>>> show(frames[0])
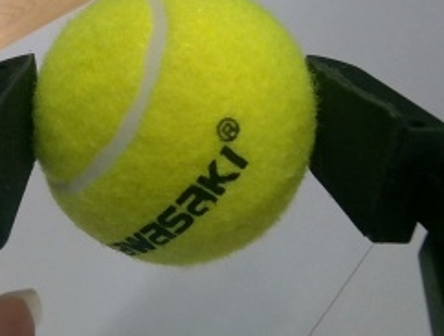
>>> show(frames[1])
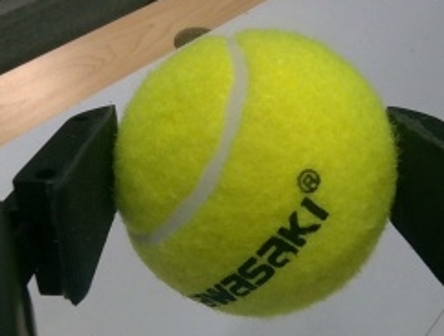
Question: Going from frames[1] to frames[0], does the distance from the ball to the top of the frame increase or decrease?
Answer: decrease

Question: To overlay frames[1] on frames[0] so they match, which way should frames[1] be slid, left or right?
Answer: left

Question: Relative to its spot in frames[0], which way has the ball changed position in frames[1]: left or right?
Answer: right

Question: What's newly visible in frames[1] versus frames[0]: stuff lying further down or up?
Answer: up

